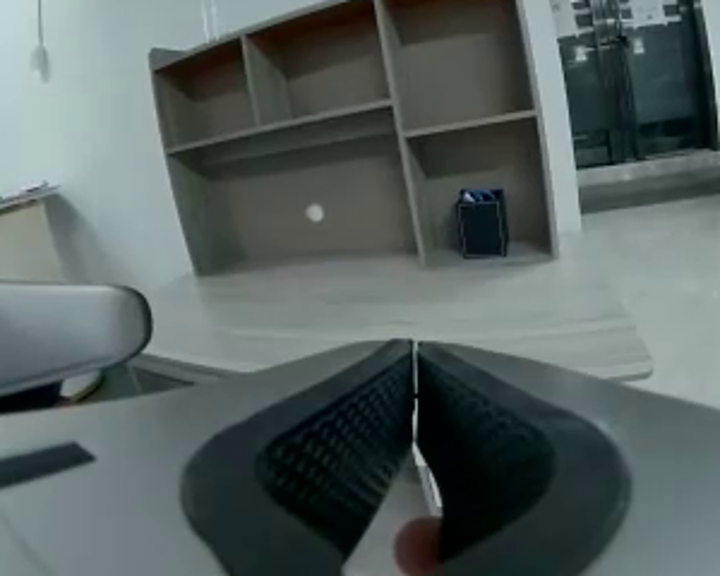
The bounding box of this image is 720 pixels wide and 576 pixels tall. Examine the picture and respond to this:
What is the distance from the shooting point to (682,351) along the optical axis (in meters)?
1.125

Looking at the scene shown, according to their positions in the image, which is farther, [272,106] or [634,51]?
[634,51]

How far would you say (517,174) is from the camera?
68.2cm

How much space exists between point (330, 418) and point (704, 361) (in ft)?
5.201

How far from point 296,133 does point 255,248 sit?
352 mm

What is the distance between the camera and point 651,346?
1.214 metres

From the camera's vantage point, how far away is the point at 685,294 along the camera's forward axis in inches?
54.36

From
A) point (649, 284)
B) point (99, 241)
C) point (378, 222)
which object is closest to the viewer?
point (378, 222)

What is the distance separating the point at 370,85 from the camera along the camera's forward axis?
0.697 m

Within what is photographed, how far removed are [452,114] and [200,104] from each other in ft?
2.209

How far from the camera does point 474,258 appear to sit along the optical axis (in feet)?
2.322

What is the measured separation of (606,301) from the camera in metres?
0.460

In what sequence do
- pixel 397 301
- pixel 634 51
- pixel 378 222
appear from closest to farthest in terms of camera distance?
pixel 397 301 < pixel 378 222 < pixel 634 51

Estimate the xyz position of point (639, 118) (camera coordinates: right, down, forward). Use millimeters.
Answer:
(2550, -1389, 2456)

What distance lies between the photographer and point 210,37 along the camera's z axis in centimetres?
80.1

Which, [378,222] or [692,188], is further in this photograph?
[692,188]

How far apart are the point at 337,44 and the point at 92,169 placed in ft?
3.694

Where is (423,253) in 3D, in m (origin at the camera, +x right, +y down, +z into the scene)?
(0.123, -0.065, 0.702)

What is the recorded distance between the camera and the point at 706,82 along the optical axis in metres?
2.002

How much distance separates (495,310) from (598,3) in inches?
136.57

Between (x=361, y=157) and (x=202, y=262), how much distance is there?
51.0 cm

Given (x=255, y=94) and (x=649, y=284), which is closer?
(x=255, y=94)

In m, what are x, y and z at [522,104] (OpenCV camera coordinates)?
(0.318, -0.348, 0.600)
